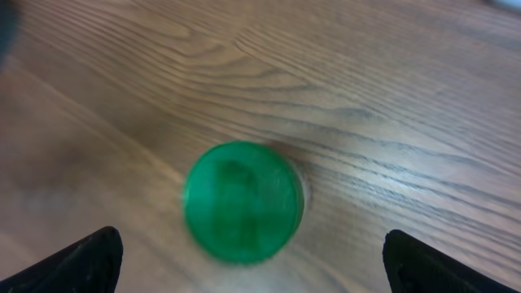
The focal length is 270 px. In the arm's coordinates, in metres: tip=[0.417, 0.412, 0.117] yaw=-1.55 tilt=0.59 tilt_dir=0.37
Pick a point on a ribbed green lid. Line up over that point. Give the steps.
Ribbed green lid: at (242, 188)
Going straight down, the gripper lands at: (275, 224)
Offset right in the image: about -0.018 m
Offset up in the image: about 0.017 m
Image right, in the arm's axes = (cos(yaw), sin(yaw)) = (cos(-1.55), sin(-1.55)) = (0.021, -1.000)
Image up, in the arm's axes = (-sin(yaw), cos(yaw)) = (1.000, 0.021)
Move = offset right * image right + offset up * image up = -0.018 * (0.021, -1.000) + 0.017 * (1.000, 0.021) = (0.017, 0.018) m
New position = tip + move = (0.417, 0.412) + (0.017, 0.018) = (0.434, 0.430) m
Distance to move = sqrt(0.017^2 + 0.018^2) = 0.025 m
Lined up before moving (within 0.02 m)? 0.025 >= 0.02, so no
